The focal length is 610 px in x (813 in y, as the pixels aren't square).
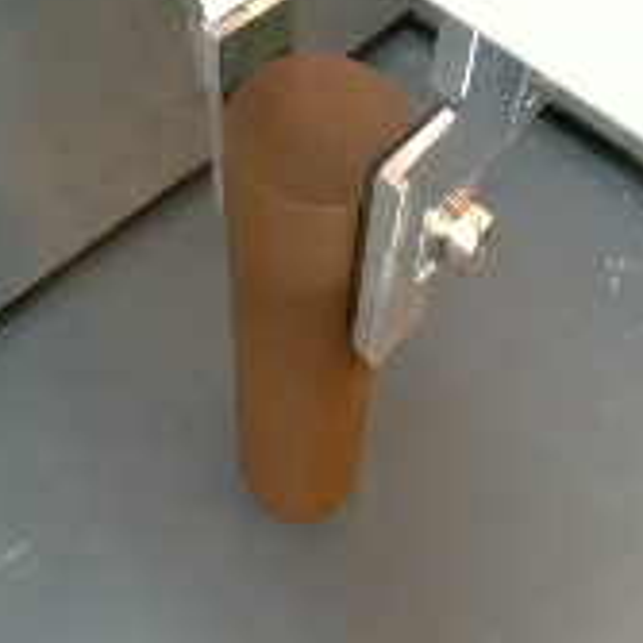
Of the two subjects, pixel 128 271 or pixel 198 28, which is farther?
pixel 128 271

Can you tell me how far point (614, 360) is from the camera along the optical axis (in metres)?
0.23

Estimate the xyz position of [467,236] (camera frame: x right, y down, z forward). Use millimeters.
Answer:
(27, -12, 116)

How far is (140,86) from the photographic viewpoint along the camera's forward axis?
25.6 centimetres

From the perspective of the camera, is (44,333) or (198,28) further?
(44,333)

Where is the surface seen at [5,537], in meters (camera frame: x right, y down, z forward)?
(-0.103, 0.053, 0.185)

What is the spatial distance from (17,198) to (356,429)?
0.15m

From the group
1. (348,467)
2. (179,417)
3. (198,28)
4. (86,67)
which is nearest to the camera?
(198,28)

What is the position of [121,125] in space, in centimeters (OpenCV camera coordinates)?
(-8.4, -6.2, 25.1)

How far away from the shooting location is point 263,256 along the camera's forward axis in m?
0.13

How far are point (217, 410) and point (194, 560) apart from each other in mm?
44

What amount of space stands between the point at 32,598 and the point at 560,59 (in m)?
0.18

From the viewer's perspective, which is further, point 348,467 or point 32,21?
point 32,21

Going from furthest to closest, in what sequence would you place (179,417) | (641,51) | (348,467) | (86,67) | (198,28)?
1. (86,67)
2. (179,417)
3. (348,467)
4. (198,28)
5. (641,51)

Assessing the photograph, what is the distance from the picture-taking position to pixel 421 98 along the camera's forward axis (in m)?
0.31

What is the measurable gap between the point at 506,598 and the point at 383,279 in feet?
0.33

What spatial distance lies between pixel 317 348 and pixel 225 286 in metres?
0.10

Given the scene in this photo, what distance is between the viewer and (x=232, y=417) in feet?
0.70

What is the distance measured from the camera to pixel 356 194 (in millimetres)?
126

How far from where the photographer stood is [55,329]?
230 mm

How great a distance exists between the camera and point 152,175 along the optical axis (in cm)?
26.0

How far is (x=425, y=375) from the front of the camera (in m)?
0.23

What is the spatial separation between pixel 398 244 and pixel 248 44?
54 mm
